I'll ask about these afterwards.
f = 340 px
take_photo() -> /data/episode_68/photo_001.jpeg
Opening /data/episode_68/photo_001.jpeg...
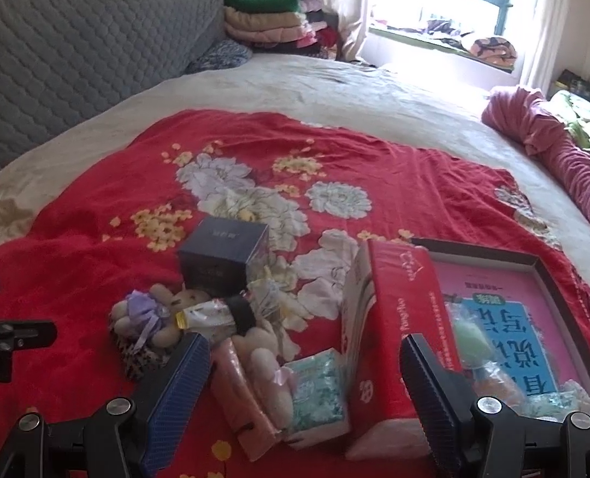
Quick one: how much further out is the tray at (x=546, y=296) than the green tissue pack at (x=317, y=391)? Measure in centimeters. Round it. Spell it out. Fifteen centimetres
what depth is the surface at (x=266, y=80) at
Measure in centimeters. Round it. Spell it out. One hundred seventeen centimetres
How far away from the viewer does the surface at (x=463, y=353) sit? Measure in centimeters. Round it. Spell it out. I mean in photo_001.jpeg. Twenty-seven centimetres
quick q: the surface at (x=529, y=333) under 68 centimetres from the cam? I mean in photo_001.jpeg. Yes
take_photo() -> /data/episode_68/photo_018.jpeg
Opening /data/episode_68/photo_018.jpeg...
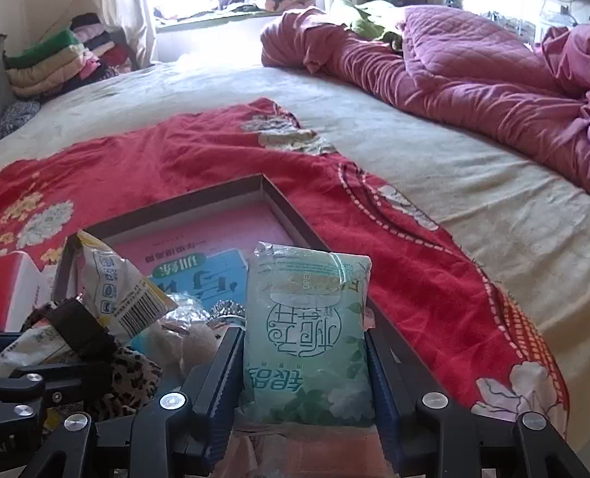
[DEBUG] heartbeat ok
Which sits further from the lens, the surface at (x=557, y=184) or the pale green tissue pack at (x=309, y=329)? The surface at (x=557, y=184)
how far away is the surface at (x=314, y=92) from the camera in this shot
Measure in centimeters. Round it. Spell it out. Seventy-seven centimetres
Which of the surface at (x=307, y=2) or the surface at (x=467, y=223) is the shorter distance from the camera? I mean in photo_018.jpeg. The surface at (x=467, y=223)
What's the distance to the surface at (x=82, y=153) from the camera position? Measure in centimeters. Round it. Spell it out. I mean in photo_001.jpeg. Sixty centimetres
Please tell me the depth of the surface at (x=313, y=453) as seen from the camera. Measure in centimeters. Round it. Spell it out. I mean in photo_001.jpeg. Twenty-three centimetres
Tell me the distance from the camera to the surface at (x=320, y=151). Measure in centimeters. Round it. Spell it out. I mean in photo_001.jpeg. Sixty-six centimetres
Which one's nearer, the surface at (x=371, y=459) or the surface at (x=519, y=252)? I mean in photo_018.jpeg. The surface at (x=371, y=459)
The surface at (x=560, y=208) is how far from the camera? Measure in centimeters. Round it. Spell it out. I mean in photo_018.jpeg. Thirty-four centimetres
